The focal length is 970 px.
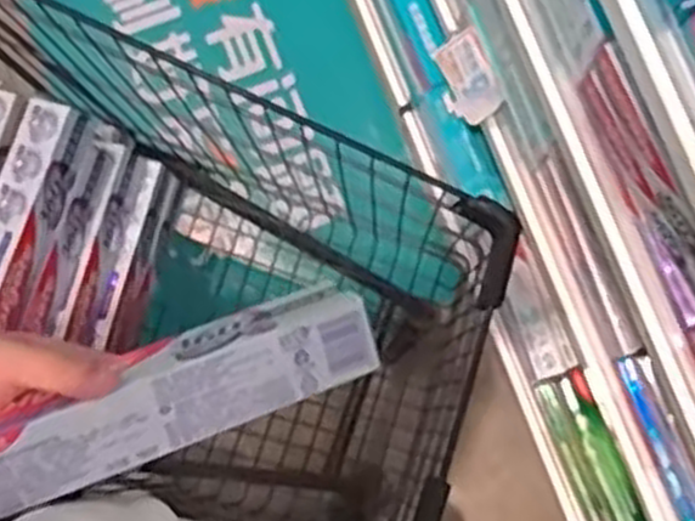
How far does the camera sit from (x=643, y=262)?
889 mm

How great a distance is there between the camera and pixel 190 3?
158.4 cm

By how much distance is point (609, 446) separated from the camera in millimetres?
1194

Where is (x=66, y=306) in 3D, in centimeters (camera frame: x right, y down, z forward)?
(-27.1, 4.4, 93.6)

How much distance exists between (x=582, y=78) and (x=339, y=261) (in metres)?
0.372

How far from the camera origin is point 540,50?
3.108 feet

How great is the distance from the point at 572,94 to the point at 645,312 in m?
0.218

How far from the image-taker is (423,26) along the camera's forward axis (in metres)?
1.280

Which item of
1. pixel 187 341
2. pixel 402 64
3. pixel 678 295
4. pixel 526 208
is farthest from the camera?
pixel 402 64

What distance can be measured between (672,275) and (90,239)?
0.543 meters

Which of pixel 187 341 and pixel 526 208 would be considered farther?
pixel 526 208

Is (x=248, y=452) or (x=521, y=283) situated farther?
(x=521, y=283)

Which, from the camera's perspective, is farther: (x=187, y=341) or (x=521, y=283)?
(x=521, y=283)

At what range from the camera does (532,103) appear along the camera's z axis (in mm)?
1061

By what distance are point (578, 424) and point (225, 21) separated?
0.845 metres

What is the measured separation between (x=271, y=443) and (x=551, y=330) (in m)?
0.398

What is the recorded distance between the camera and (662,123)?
728 mm

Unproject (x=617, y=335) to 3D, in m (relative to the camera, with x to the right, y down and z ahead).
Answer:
(0.290, 0.080, 1.039)

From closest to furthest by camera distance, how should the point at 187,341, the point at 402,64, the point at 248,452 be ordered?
the point at 187,341, the point at 248,452, the point at 402,64

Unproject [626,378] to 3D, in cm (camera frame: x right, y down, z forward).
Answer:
(31.1, 13.1, 108.3)

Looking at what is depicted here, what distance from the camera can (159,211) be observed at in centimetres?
104.1

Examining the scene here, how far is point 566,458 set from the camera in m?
1.304

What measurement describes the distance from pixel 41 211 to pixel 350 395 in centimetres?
38.2
